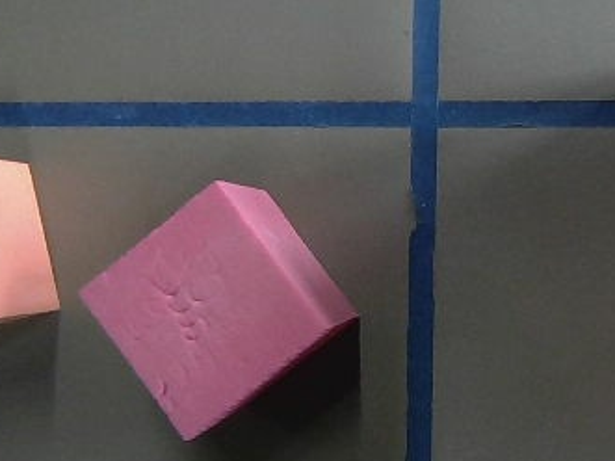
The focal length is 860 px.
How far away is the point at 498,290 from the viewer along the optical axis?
32.0 centimetres

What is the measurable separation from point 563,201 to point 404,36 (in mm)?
88

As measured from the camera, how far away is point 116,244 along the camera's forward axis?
355mm

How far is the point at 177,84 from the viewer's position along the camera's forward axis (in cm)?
34.9

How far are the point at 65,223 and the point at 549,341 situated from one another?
197 millimetres

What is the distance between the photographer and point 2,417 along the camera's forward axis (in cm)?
36.6

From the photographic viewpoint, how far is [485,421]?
32.1 cm

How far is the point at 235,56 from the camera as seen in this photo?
13.52 inches

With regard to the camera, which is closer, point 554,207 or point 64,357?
point 554,207

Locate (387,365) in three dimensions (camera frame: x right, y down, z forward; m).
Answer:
(0.031, 0.052, 0.330)

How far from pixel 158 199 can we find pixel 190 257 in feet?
0.232

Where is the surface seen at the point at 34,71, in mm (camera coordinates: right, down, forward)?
(-109, -64, 363)

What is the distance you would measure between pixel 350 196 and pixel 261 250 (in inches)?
2.48

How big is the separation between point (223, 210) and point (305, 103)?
0.073 m

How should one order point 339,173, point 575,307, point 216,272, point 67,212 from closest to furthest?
point 216,272
point 575,307
point 339,173
point 67,212

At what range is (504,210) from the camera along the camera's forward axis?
1.047 feet

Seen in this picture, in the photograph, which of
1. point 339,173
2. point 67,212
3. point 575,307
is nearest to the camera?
point 575,307

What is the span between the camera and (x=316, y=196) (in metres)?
0.336

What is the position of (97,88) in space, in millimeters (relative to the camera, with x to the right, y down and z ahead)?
(-83, -57, 357)

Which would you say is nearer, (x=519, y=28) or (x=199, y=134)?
(x=519, y=28)

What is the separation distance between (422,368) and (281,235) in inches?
2.98

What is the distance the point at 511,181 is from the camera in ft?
1.045

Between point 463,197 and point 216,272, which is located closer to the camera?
point 216,272
